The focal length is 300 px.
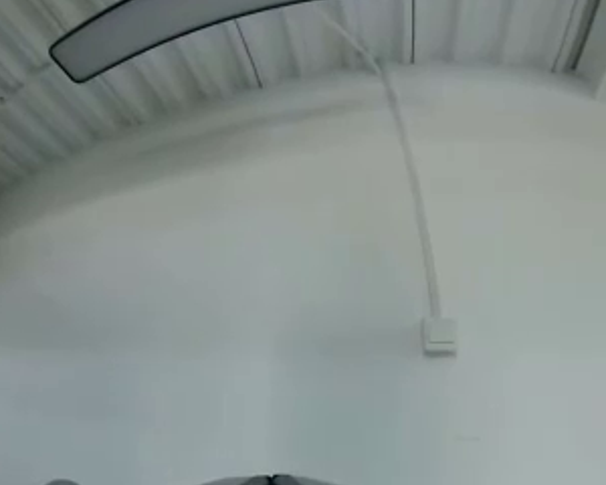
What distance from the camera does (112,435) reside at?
73.9 cm

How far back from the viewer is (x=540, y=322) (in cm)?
71.0

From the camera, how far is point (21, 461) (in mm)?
726

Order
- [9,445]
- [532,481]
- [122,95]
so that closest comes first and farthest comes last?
1. [532,481]
2. [9,445]
3. [122,95]

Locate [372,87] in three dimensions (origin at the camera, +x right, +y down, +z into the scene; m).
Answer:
(0.297, -0.665, 1.301)

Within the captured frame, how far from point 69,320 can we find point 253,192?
0.910m

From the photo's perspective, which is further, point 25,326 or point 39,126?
point 39,126

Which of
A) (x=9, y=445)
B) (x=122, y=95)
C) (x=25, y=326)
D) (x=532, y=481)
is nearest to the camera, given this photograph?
(x=532, y=481)

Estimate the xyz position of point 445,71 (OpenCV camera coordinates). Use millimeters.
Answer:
(626, -779, 1301)

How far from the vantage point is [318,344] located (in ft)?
2.579

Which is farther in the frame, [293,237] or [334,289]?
[293,237]

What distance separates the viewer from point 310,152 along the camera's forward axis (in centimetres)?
116.0

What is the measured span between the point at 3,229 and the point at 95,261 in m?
1.232

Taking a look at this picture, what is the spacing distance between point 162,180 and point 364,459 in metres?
1.290

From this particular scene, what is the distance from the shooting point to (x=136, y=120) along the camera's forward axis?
160.1cm

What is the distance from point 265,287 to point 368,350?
0.355 metres

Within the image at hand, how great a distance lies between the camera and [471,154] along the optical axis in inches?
40.57

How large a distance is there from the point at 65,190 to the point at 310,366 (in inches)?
66.41

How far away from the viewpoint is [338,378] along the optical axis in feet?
2.390

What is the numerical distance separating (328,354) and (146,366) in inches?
23.29

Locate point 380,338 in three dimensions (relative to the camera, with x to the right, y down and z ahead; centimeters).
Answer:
(21.0, 24.5, 76.6)

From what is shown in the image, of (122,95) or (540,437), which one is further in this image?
(122,95)

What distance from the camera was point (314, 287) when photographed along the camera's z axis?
87.5 centimetres
